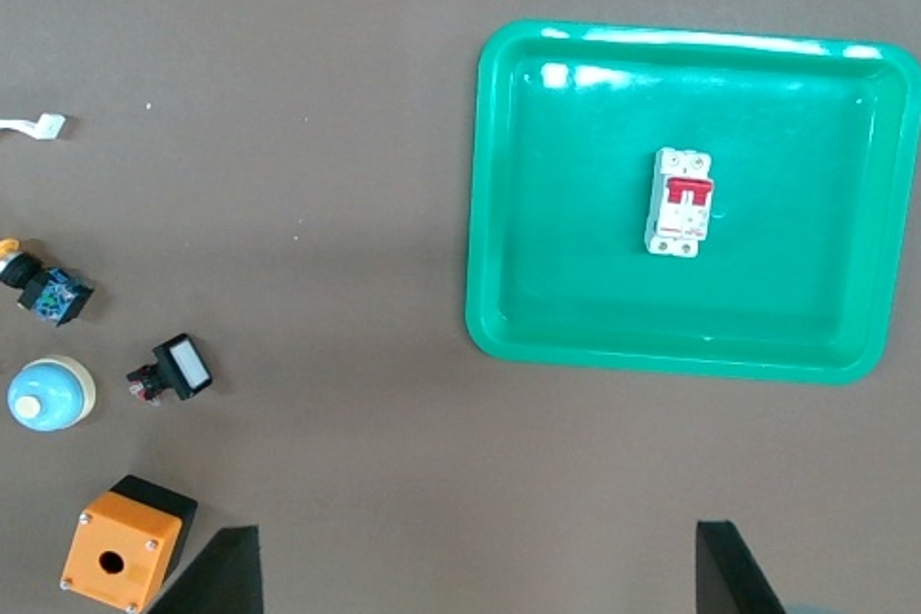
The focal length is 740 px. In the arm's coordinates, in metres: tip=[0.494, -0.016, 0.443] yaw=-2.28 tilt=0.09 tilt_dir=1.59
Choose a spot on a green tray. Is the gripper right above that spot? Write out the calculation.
Green tray: at (523, 189)
Spot straight below the gripper: (545, 246)
Error right in the image ≈ -0.017 m
Error up in the image ≈ 0.046 m
Image right, in the arm's axes = (cos(yaw), sin(yaw)) = (cos(-2.28), sin(-2.28)) = (-0.651, -0.759)
Image up, in the arm's axes = (-sin(yaw), cos(yaw)) = (0.759, -0.651)
Move = error right * image right + error up * image up = -0.017 * (-0.651, -0.759) + 0.046 * (0.759, -0.651) = (0.046, -0.017) m
Target = tip + move = (0.494, -0.016) + (0.046, -0.017) = (0.540, -0.033) m
Distance to move = sqrt(0.046^2 + (-0.017)^2) = 0.049 m
Lined up (within 0.02 m)? 0.049 >= 0.02, so no
